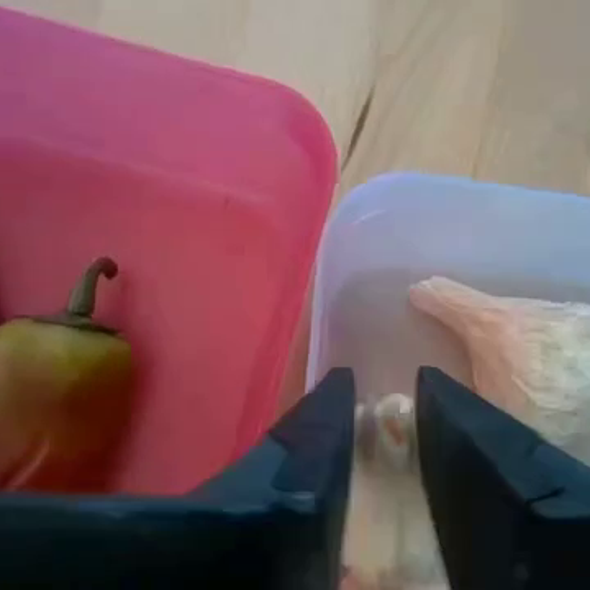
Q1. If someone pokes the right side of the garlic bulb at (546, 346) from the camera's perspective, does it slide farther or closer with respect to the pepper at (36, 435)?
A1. closer

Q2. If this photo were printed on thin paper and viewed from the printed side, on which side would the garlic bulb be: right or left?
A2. right

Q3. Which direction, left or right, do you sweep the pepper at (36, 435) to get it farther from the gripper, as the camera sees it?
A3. left

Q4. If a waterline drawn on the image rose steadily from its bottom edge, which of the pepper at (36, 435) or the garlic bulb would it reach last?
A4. the garlic bulb

